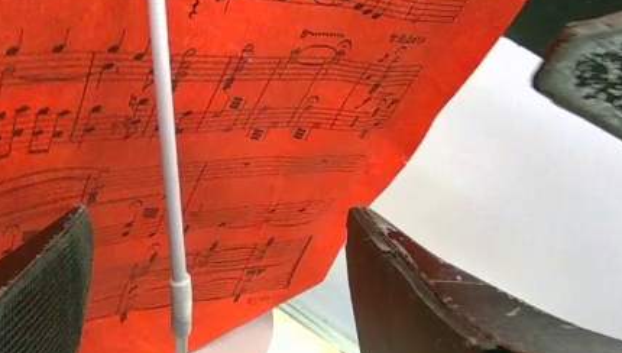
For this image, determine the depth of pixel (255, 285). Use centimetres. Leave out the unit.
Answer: 21.4
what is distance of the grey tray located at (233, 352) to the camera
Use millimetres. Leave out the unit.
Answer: 227
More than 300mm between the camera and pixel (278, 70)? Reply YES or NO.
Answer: NO
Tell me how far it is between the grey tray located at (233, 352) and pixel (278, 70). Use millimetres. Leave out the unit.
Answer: 119
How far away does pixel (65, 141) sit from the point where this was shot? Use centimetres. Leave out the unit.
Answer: 12.0
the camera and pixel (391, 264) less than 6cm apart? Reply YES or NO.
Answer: NO
